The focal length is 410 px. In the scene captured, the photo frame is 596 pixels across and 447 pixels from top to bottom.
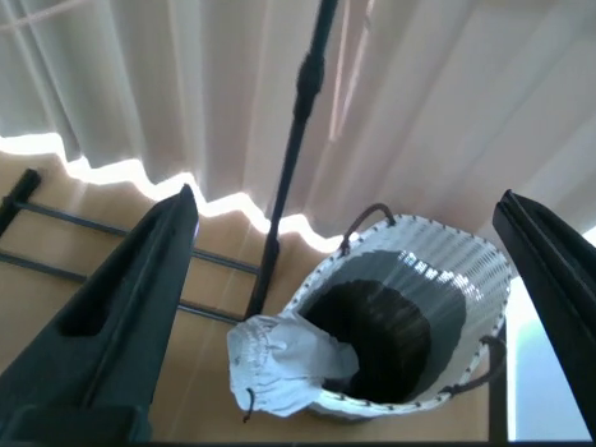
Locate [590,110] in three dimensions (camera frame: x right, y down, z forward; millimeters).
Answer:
(553, -214, 753)

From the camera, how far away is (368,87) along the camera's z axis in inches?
33.59

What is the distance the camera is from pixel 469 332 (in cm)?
83.1

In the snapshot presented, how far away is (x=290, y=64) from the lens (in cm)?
81.2

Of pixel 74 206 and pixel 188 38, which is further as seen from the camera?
pixel 74 206

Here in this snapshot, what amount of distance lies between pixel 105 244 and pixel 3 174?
352mm

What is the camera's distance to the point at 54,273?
106.5cm

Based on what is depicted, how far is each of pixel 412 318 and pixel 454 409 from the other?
0.291 metres

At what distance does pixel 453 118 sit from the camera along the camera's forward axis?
88.6cm

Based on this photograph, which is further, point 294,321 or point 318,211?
point 318,211

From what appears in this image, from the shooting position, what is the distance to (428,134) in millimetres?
941

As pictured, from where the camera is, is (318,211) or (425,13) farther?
(318,211)

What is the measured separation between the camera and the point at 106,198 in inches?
46.53

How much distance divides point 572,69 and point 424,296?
576 mm

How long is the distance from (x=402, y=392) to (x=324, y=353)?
0.334 meters

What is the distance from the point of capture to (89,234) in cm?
112.9

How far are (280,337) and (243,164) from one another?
0.571 m

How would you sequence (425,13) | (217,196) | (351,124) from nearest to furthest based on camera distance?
(425,13), (351,124), (217,196)

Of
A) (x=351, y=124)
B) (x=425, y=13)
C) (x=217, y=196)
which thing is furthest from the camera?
(x=217, y=196)

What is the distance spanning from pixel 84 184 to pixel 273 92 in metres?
0.649

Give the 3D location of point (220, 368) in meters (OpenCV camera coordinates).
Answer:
(-0.189, 0.356, 1.030)

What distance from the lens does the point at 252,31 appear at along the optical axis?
2.519 feet

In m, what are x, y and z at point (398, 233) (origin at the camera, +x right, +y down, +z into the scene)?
(0.211, 0.020, 0.861)
